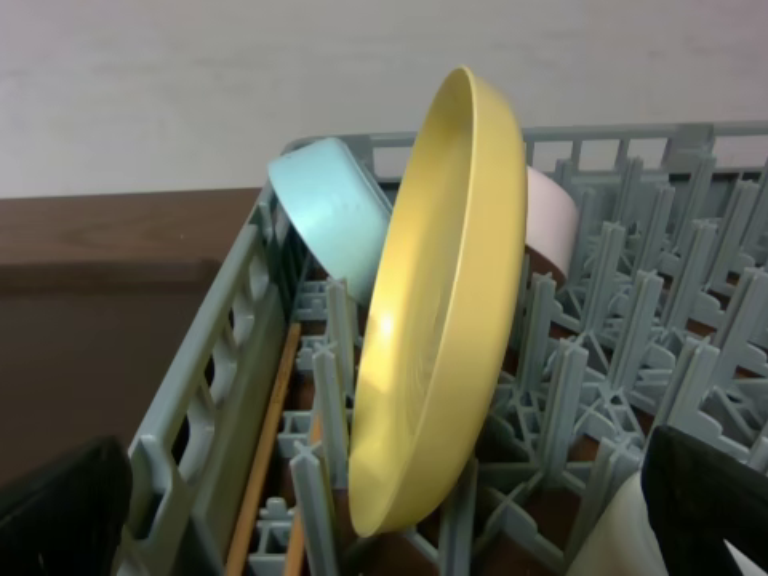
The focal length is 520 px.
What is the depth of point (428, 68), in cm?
53.8
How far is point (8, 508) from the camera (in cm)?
6.7
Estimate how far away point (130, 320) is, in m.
0.40
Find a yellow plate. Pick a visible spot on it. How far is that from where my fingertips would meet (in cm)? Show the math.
Where the fingertips would meet: at (374, 476), depth ≈ 9.5 cm
Yellow plate: at (418, 333), depth ≈ 27.8 cm
Forward = object depth - fingertip depth = 27.8 - 9.5 = 18.3 cm
Right of the fingertips ≈ 2.3 cm
Down from the fingertips ≈ -0.9 cm
Distance = sqrt(forward^2 + right^2 + down^2) = sqrt(18.3^2 + 2.3^2 + (-0.9)^2) = 18.5 cm
